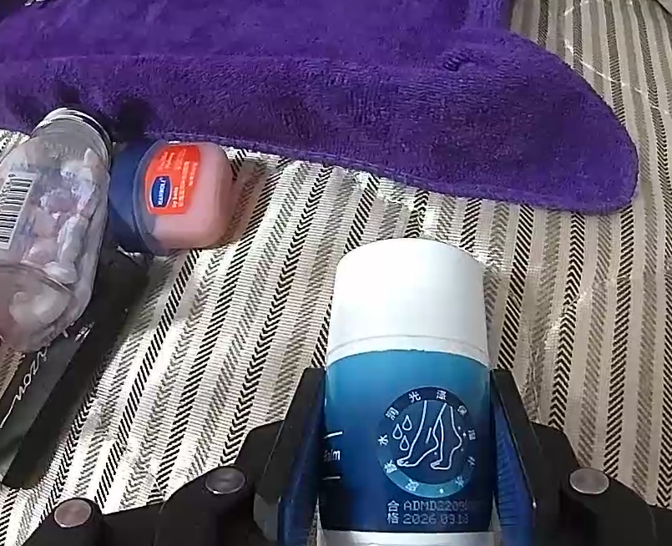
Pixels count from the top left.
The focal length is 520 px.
Question: Is the spot at pixel <533, 442> at less than 0.13 m from the camera? Write 1 for yes and 0 for no.
Answer: 1

Question: Check: the spot at pixel <520, 201> nearer than 0.061 m to camera? Write 1 for yes and 0 for no.
Answer: 0

Question: Depth to the spot at pixel <48, 199>, please. Round it.
Answer: 0.13 m.

Question: In this picture, how far from the camera is the spot at pixel <312, 289>? Round it.
Answer: Depth: 0.14 m.

Question: Tell which is farther away: the spot at pixel <598, 385> or the spot at pixel <272, 126>.
Answer: Probably the spot at pixel <272, 126>.

Question: Camera-to-spot at pixel <18, 432> range? Round it.
Answer: It's 0.12 m away.

Question: How long would a straight line from the spot at pixel <18, 432> to the spot at pixel <520, 201> be? Round it.
Answer: I'd say 0.16 m.

